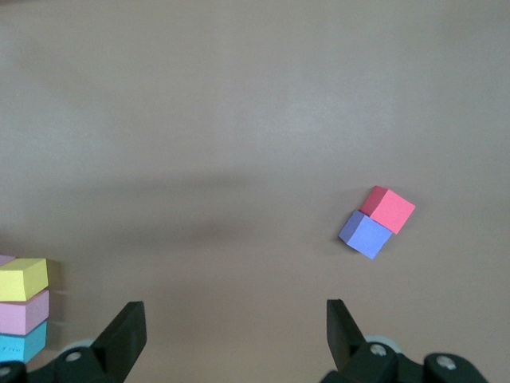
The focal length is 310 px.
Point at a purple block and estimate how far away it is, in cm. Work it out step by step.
Position in the image: (362, 233)
Opposite edges: (346, 223), (382, 245)
Apparent size = √((382 - 346)² + (245 - 223)²) = 42 px
Actual size ≈ 7.4 cm
Distance from the camera = focal length · actual size / apparent size = 310 · 7.4 / 42 = 54.6 cm
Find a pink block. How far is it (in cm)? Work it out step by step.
Position in the image: (385, 207)
Opposite edges: (369, 196), (406, 220)
Apparent size = √((406 - 369)² + (220 - 196)²) = 44 px
Actual size ≈ 7.5 cm
Distance from the camera = focal length · actual size / apparent size = 310 · 7.5 / 44 = 52.8 cm
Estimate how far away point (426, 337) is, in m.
0.633
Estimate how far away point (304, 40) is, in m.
0.557
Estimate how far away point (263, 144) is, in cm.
58.5
